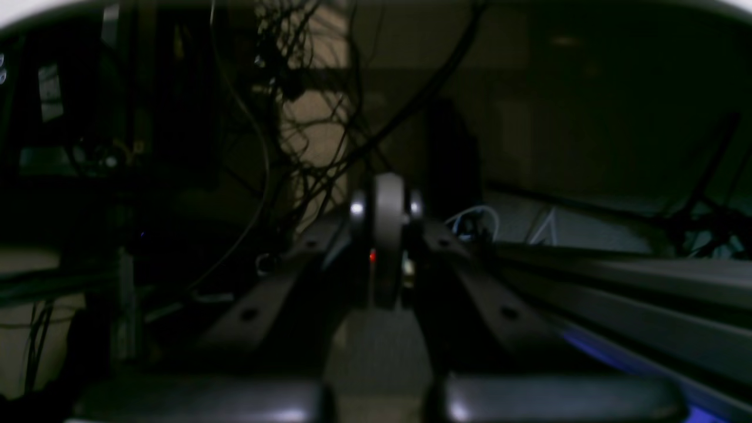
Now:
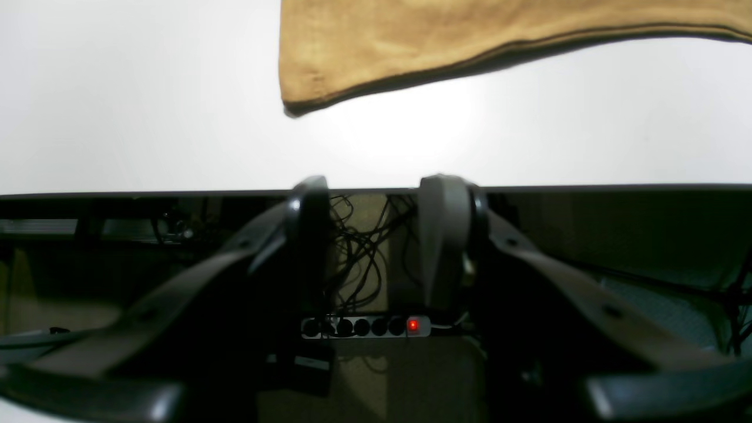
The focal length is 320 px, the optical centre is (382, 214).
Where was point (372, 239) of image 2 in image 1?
[329, 174]
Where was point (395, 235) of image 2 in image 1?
[352, 169]
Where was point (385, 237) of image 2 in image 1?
[342, 171]
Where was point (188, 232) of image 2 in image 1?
[110, 161]
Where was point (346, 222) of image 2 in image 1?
[302, 156]
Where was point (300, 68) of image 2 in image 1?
out of view
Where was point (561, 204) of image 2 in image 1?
[521, 135]
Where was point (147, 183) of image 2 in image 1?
out of view
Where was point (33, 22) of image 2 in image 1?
out of view
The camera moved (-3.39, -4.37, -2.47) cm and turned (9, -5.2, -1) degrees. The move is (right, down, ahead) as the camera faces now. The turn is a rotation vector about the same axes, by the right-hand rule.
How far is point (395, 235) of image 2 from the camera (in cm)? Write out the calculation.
Same point in image 1: (352, 169)
Lens distortion: small
Corrected for the turn = (352, 169) rotated by (-9, 5.2, 1) degrees = (382, 219)
Parallax in y = 219 − 235 = -16 px
Pixels from centre = 219 − 214 = 5 px
Depth = (focal length × move down − pixels from centre × move ahead) / parallax = (320 × (-4.37) − 5 × (-2.47)) / (-16) = (-1398.4 − (-12.35)) / (-16) = -1386.05 / (-16) = 86.6 cm
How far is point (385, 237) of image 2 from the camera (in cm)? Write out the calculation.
Same point in image 1: (342, 171)
Lens distortion: small
Corrected for the turn = (342, 171) rotated by (-9, 5.2, 1) degrees = (372, 221)
Parallax in y = 221 − 237 = -16 px
Pixels from centre = 221 − 214 = 7 px
Depth = (focal length × move down − pixels from centre × move ahead) / parallax = (320 × (-4.37) − 7 × (-2.47)) / (-16) = (-1398.4 − (-17.29)) / (-16) = -1381.11 / (-16) = 86.3 cm
